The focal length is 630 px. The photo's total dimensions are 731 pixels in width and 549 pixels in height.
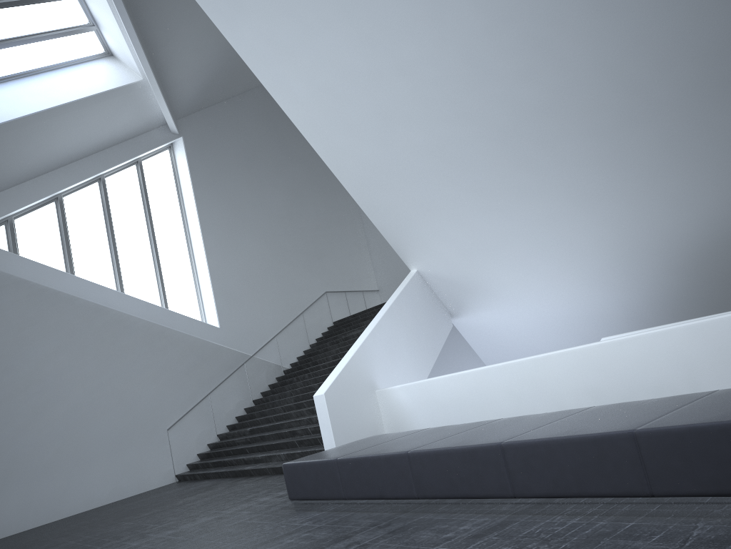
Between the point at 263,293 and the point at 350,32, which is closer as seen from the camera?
the point at 350,32

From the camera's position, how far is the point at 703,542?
11.5 feet

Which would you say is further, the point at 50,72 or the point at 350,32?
the point at 50,72

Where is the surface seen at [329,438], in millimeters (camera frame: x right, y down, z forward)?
(-593, 2697, 10421)

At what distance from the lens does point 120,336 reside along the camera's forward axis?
1535 centimetres

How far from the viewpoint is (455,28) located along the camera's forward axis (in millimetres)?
8904

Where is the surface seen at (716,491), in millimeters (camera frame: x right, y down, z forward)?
(2124, 1312, 3833)

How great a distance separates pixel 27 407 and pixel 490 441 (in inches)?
446

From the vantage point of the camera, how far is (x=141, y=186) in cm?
1787

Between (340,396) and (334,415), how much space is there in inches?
17.7

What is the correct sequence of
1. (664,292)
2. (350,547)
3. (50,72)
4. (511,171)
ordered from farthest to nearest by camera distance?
1. (50,72)
2. (664,292)
3. (511,171)
4. (350,547)

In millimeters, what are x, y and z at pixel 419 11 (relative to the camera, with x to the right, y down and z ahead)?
(759, -3706, 8919)

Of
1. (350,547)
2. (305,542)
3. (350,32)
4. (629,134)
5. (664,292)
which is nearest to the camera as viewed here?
(350,547)

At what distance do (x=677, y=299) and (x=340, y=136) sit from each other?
23.7 ft

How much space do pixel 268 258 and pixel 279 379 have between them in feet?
13.0

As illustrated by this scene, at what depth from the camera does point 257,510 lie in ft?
27.0

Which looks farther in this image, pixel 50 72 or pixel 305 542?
pixel 50 72

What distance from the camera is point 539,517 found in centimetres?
478

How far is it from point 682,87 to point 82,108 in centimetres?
1238

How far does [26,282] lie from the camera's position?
13866mm

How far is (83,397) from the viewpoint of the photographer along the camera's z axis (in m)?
14.2

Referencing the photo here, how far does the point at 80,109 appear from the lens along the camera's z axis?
14431mm

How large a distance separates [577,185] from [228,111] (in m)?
13.7
